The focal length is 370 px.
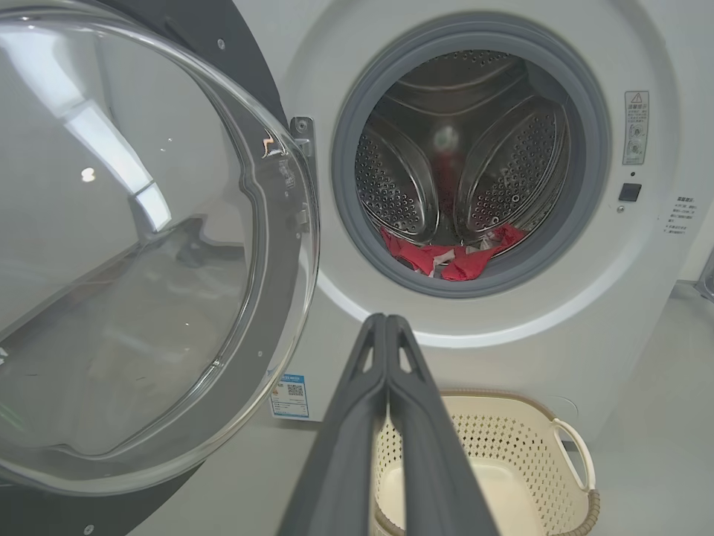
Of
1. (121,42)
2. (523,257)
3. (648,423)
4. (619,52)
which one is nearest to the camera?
(121,42)

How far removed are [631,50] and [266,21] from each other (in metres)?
0.338

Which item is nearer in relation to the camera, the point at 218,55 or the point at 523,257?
the point at 218,55

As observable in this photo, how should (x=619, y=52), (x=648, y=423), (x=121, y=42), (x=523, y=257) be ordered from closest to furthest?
(x=121, y=42), (x=619, y=52), (x=523, y=257), (x=648, y=423)

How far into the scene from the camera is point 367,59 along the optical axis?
0.362m

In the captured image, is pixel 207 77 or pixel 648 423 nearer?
pixel 207 77

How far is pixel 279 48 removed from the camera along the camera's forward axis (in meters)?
0.353

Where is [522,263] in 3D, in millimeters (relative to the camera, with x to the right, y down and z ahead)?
(198, -6, 422)

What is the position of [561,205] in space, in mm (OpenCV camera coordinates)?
(226, -69, 385)

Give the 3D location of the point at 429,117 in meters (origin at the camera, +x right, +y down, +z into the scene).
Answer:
(0.135, -0.279, 0.656)

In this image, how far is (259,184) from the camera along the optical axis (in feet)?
0.849

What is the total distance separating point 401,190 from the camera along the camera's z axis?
74.3cm

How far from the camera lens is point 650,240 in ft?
1.225

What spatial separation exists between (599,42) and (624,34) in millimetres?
21

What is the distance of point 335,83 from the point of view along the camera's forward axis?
1.238 feet

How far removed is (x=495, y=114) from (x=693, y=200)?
0.370 meters

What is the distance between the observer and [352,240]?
430 millimetres

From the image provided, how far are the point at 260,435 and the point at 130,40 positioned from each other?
514mm

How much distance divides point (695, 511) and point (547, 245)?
596mm

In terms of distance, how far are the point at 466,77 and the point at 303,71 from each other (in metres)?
0.367

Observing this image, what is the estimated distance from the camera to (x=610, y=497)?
0.563m

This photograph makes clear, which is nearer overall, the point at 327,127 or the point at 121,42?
the point at 121,42

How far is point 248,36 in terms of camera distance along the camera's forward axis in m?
0.293
